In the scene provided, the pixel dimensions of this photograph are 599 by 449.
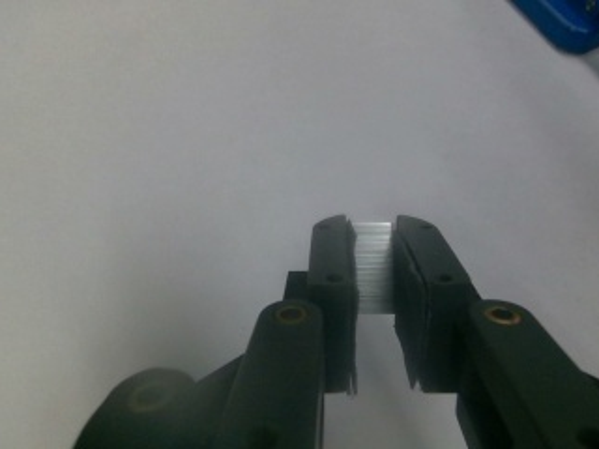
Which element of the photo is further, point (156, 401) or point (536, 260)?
point (536, 260)

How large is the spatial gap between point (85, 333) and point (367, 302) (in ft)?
0.333

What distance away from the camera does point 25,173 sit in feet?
0.552

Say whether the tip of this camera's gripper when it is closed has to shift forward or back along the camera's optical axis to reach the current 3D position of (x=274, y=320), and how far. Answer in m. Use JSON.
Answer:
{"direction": "back", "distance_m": 0.045}

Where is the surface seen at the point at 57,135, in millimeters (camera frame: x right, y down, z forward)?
(-98, -36, 174)

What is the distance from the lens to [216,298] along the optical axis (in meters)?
0.141

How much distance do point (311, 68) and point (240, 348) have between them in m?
0.117

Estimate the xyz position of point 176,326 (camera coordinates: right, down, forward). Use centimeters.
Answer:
(-4.0, 3.4, 13.9)

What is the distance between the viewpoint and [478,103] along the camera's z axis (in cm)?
15.8

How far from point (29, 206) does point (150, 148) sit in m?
0.049

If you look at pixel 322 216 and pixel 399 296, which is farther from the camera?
pixel 322 216

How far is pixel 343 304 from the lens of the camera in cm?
7.1

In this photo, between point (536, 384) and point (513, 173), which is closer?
point (536, 384)

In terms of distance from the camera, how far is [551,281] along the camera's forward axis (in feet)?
0.427

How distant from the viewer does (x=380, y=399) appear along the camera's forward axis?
124 mm

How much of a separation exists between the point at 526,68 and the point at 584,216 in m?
0.068

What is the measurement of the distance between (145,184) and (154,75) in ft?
0.174

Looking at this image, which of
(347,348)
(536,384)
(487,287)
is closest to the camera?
(536,384)

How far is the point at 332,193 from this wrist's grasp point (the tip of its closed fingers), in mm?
45

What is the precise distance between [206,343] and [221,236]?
0.037 m

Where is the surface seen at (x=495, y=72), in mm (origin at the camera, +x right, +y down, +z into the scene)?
(82, -64, 163)

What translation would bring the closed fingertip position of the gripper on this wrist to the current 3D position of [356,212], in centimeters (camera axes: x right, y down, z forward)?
(0.2, -1.1, 3.6)

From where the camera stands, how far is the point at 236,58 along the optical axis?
0.180m

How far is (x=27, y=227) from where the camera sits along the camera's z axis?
0.159 meters

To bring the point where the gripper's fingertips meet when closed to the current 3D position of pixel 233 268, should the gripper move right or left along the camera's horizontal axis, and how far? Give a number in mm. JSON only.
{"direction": "left", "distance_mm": 41}

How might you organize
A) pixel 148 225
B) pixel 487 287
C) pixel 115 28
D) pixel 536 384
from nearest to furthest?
1. pixel 536 384
2. pixel 487 287
3. pixel 148 225
4. pixel 115 28

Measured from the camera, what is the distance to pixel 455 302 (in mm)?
69
